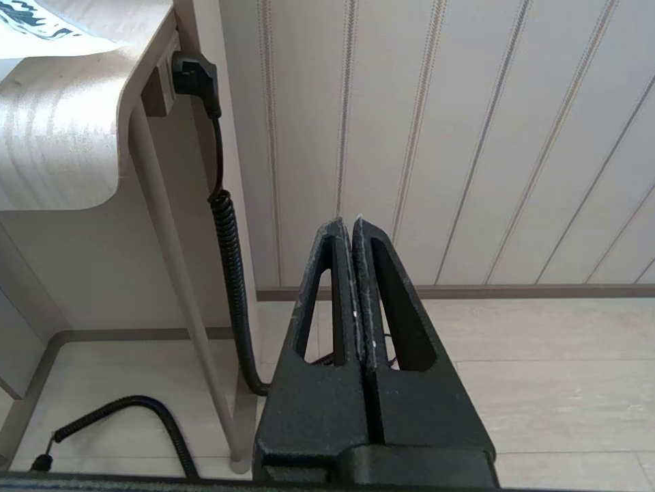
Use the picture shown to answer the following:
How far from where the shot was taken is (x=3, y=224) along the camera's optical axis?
829mm

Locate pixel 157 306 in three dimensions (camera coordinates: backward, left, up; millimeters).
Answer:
(-1042, 411, -145)

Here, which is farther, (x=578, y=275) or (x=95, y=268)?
(x=578, y=275)

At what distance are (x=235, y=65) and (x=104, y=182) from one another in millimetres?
461

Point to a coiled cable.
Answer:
(231, 266)

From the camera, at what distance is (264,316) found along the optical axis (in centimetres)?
112.7

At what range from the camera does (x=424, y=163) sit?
0.84 m

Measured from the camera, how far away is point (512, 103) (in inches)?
29.30

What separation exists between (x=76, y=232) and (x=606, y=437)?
1145 mm

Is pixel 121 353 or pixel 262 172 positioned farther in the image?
pixel 121 353

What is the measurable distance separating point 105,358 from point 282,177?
0.67 m

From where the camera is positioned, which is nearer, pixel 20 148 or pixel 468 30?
pixel 20 148

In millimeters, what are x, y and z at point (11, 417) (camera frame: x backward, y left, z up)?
(-974, 726, -394)

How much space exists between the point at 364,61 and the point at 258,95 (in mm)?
180

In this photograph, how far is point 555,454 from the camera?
2.928ft

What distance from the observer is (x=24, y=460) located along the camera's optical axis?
3.033 feet

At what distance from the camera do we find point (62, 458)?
3.048 feet

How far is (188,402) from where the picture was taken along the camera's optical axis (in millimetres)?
1011
